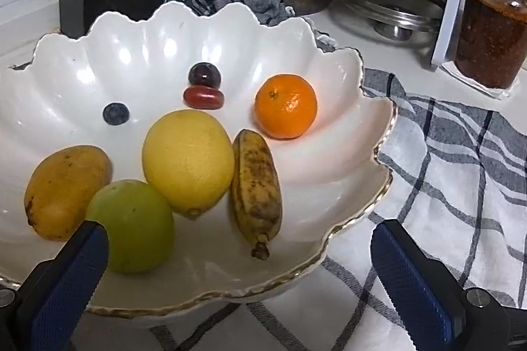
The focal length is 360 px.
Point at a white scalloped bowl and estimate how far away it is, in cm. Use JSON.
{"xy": [43, 108], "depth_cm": 25.9}
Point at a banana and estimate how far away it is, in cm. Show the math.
Location: (255, 185)
Edges: (230, 194), (281, 194)
Size in the image = 281 - 230 = 51 px
Real size ~ 2.8 cm
Distance = focal length * real size / size in the image = 360 * 2.8 / 51 = 19.8 cm
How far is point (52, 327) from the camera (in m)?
0.068
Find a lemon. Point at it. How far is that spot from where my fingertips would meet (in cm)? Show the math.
Where the fingertips would meet: pixel (242, 221), depth ~ 12.9 cm
Lemon: pixel (187, 152), depth ~ 18.9 cm
Ahead = object depth - fingertip depth = 18.9 - 12.9 = 6.0 cm
Right of the fingertips ~ -2.9 cm
Down from the fingertips ~ -2.1 cm
Total distance = sqrt(ahead**2 + right**2 + down**2) = sqrt(6.0**2 + (-2.9)**2 + (-2.1)**2) = 7.0 cm
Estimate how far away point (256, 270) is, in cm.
15.8
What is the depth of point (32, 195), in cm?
17.4
